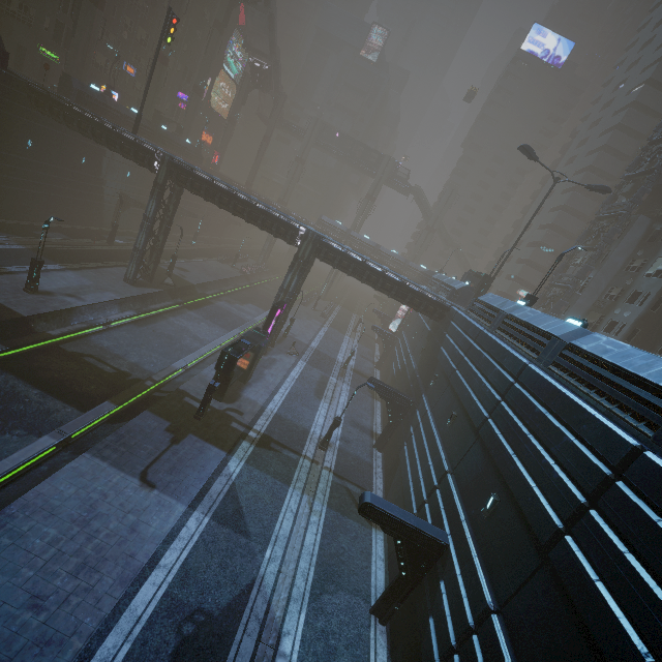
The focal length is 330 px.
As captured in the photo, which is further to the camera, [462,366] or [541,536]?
[462,366]

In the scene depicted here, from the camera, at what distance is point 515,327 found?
17.2 meters

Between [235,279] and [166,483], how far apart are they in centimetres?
3902

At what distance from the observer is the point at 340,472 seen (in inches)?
829

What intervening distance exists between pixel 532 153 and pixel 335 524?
104 feet

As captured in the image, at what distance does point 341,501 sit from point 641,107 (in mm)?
65294

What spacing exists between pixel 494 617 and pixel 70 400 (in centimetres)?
2067

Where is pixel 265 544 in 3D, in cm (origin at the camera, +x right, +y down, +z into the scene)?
(-285, 927, 1437)

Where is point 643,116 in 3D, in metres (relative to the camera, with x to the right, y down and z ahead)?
(43.43, -29.79, 45.94)

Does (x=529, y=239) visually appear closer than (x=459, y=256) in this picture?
Yes

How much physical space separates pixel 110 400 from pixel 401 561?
1639 cm

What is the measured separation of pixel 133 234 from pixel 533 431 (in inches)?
1997

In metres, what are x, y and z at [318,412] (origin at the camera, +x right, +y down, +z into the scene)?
(-1.03, 6.45, 26.30)

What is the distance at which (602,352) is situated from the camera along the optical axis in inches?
432

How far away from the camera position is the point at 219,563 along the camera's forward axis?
1282cm

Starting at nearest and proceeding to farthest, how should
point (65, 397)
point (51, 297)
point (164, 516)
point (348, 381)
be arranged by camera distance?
point (164, 516)
point (65, 397)
point (51, 297)
point (348, 381)

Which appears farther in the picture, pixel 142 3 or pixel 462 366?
pixel 142 3

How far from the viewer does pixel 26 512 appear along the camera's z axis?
1135 centimetres

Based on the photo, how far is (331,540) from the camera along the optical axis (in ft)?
53.0

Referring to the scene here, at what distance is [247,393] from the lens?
945 inches

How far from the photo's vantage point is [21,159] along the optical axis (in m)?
29.4

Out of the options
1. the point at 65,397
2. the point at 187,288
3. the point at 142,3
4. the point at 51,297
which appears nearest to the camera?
the point at 65,397

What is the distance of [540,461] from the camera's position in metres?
10.3
